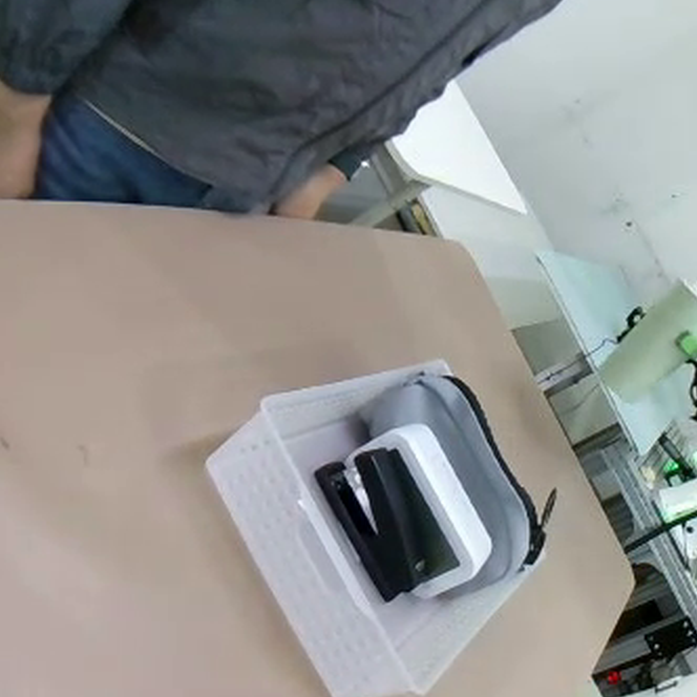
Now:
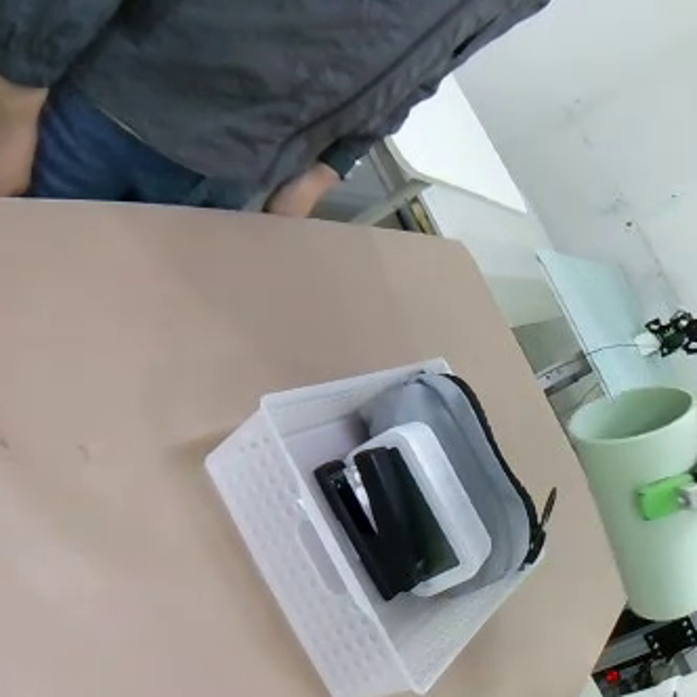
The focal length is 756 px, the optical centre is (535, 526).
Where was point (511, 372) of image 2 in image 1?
[510, 374]
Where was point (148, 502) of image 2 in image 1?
[148, 504]
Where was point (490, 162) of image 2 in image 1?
[490, 163]
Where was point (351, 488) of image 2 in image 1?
[352, 489]
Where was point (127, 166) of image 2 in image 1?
[132, 176]
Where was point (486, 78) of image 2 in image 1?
[487, 78]
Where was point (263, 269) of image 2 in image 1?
[263, 271]
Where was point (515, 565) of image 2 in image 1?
[515, 566]
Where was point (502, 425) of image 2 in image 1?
[502, 426]
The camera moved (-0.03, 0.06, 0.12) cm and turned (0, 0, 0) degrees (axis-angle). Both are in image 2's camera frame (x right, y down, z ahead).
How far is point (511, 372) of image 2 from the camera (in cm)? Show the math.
In image 1: (510, 374)
Lens distortion: small
Without the rotation = (510, 374) rotated by (0, 0, 0) degrees = (510, 374)
Disparity in y = 374 − 372 = 2 px, too small to triangulate
Depth ≈ 108.0 cm
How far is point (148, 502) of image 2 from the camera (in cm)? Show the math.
In image 1: (148, 504)
Lens distortion: too large to triangulate
Depth ≈ 42.6 cm
